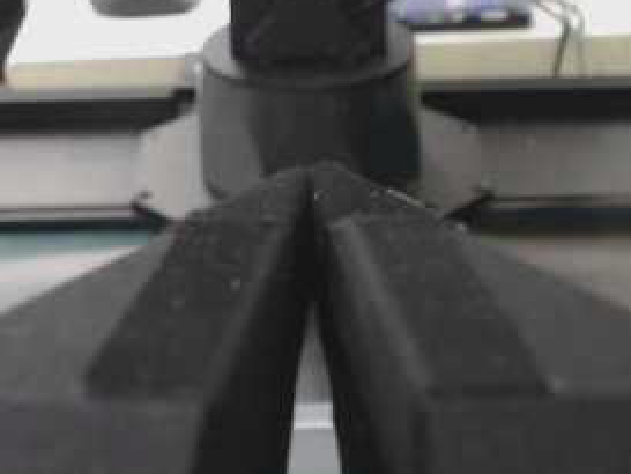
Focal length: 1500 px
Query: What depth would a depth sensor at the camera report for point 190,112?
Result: About 92.2 centimeters.
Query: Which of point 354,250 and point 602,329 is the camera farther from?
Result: I think point 354,250.
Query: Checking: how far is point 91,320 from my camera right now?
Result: 10.1 centimeters or so.
